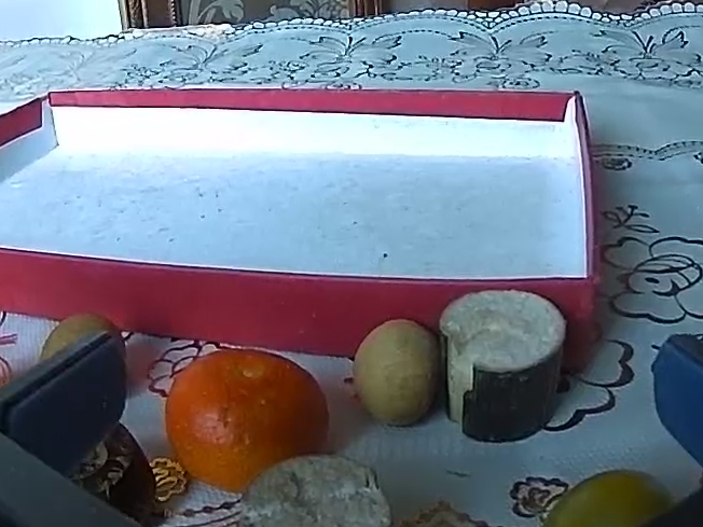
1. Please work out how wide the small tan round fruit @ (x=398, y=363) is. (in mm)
About 25 millimeters, judging by the image.
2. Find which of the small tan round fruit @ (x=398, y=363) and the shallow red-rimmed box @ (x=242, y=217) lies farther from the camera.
Probably the shallow red-rimmed box.
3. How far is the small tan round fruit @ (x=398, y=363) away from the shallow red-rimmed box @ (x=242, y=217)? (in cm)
~15.7 centimeters
